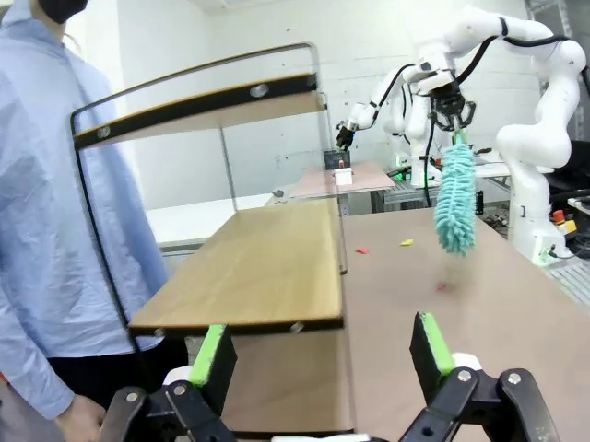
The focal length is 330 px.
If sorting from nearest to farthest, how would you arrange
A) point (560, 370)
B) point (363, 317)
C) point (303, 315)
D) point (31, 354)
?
point (303, 315)
point (560, 370)
point (31, 354)
point (363, 317)

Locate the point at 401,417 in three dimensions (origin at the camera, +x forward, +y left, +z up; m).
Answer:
(0.315, -0.118, -0.212)

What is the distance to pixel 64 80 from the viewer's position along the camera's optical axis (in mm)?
442

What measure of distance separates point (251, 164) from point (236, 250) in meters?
3.258

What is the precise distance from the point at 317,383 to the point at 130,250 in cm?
41.0

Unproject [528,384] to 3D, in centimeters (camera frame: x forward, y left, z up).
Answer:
(7.5, -7.1, -4.8)

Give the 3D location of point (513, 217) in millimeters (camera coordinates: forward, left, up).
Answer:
(823, -633, 24)

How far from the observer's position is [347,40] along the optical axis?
3.190 m

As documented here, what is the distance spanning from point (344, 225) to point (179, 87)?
2.139 meters

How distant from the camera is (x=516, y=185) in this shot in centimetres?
79.1

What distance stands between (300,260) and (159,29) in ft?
8.373

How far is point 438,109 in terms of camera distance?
28.66 inches

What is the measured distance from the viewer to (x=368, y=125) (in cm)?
196.4

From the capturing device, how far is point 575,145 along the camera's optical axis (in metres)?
2.017

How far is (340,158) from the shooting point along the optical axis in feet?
7.805

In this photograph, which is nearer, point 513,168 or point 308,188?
point 513,168

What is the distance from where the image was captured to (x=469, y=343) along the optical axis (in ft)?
1.320

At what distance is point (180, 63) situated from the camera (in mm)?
2447

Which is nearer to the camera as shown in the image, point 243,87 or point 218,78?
point 243,87

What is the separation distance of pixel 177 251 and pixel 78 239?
2.427 feet

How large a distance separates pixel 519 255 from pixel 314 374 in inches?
20.26

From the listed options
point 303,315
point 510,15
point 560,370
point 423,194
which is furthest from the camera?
point 510,15

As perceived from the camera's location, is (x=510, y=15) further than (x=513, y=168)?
Yes
